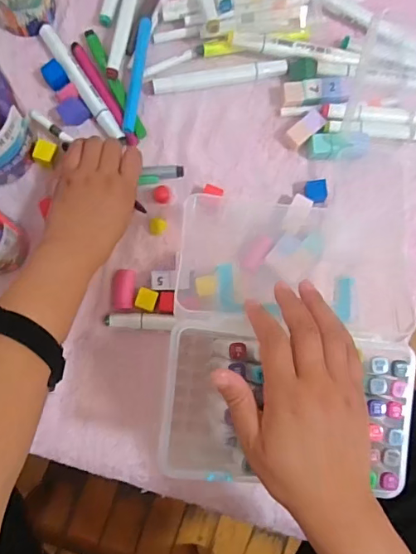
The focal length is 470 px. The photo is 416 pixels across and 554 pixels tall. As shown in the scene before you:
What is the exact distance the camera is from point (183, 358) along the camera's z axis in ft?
1.593

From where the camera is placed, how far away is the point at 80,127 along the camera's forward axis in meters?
0.521

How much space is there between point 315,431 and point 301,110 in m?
0.361

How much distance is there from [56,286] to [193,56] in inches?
12.21

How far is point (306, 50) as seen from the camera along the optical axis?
53.0 cm

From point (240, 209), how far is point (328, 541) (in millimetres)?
332

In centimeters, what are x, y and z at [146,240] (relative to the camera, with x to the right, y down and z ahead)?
(-6.6, -3.8, 50.4)

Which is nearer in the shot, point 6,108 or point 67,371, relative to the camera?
point 6,108

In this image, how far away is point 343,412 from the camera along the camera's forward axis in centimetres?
30.8

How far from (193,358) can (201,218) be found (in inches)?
5.66

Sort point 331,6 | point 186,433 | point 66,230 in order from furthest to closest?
point 331,6 > point 186,433 > point 66,230

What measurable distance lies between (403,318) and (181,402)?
0.253 m

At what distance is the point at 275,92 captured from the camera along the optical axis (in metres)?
0.543

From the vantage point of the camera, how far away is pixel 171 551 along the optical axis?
35.15 inches

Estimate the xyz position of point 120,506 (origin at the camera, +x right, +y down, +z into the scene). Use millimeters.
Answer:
(-181, 478, 919)

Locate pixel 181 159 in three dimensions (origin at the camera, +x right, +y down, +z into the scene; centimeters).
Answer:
(-2.9, -12.5, 52.3)

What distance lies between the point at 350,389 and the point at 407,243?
26.7 cm

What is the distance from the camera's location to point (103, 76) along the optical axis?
52.1cm

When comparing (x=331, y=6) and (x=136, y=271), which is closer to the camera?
(x=136, y=271)

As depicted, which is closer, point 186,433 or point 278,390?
point 278,390

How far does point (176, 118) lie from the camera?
53.1 cm

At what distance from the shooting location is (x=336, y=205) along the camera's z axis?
20.33 inches

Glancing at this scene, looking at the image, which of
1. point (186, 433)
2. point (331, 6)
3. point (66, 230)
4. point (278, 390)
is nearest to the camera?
point (278, 390)
